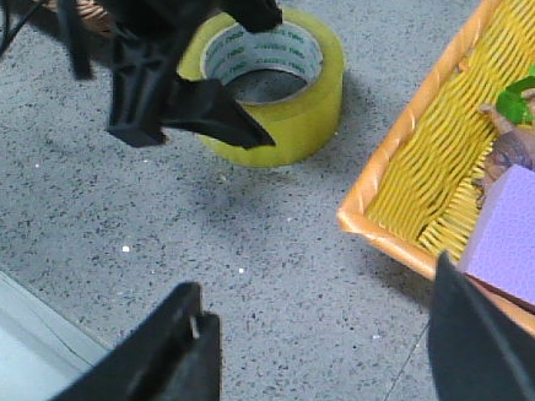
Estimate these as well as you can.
end effector approach offset of the yellow basket at <409, 204>: 22cm.
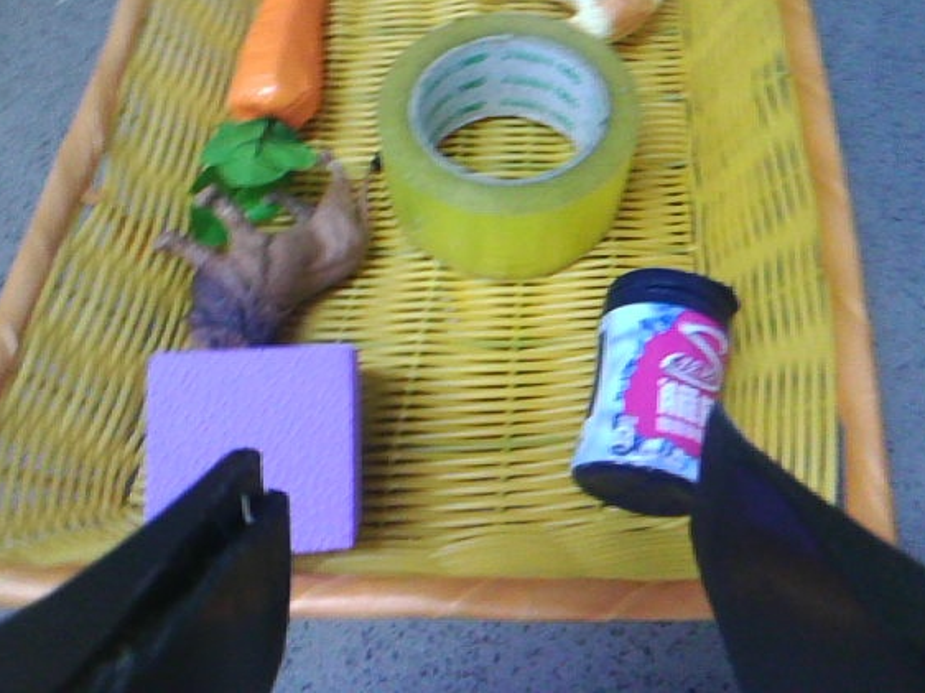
end effector approach offset of the yellow basket at <479, 527>: 14cm.
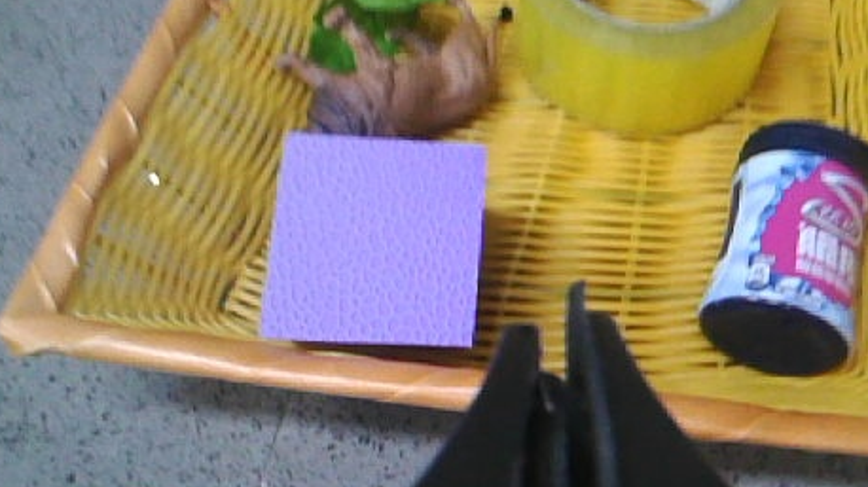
end effector approach offset of the yellow basket at <146, 268>: 17cm.
